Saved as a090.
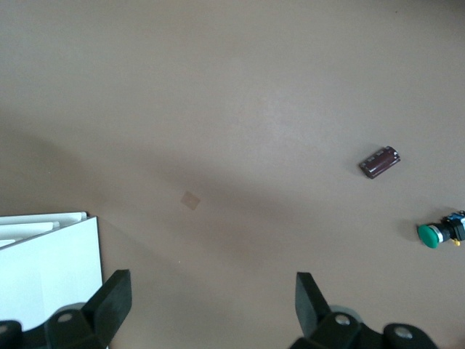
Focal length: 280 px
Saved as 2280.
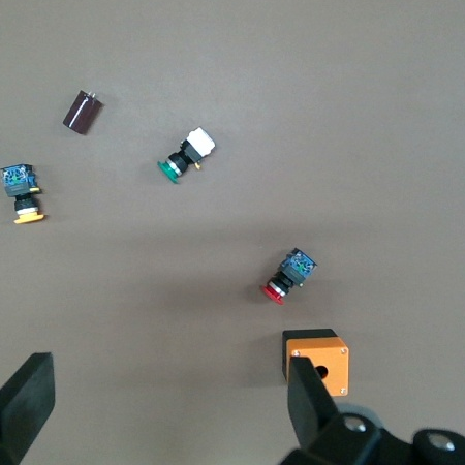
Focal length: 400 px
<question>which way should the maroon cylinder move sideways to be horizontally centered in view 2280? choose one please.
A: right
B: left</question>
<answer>A: right</answer>
